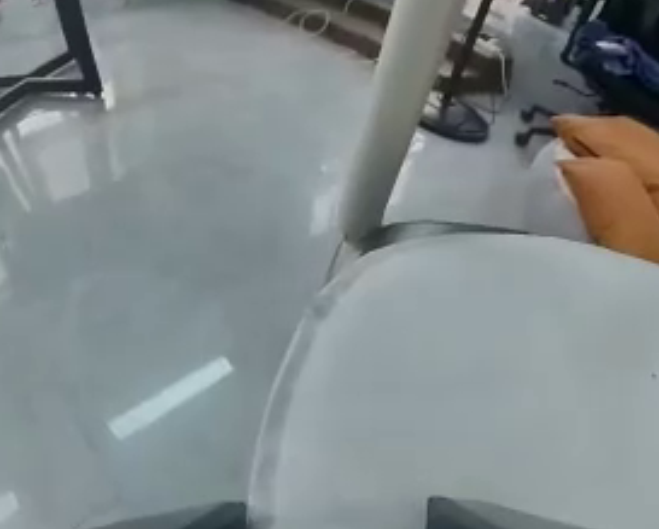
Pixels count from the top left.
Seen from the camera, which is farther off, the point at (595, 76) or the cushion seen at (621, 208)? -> The point at (595, 76).
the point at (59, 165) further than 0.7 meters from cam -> Yes.
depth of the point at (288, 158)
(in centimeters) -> 105.4 centimeters.
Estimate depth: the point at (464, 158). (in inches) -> 50.8 inches.
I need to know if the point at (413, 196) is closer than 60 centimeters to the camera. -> No.
